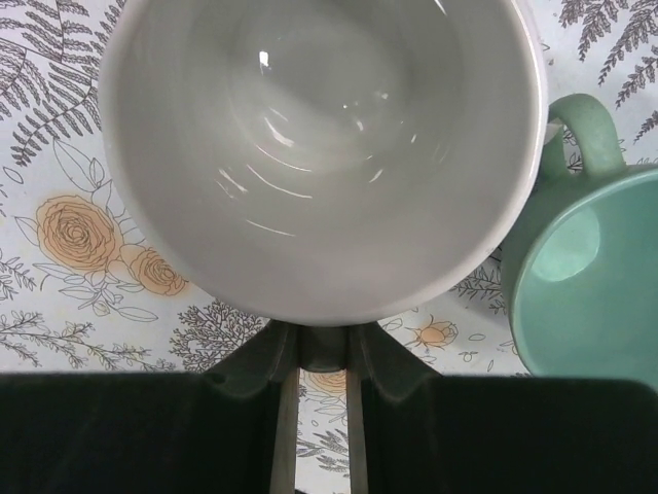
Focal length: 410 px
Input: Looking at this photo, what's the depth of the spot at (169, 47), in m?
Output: Maybe 0.10 metres.
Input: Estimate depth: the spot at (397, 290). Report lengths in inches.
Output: 4 inches or so.
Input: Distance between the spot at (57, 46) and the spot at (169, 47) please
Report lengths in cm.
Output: ~9 centimetres
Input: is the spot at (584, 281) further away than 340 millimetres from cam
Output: no
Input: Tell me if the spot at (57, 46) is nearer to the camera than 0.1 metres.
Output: no
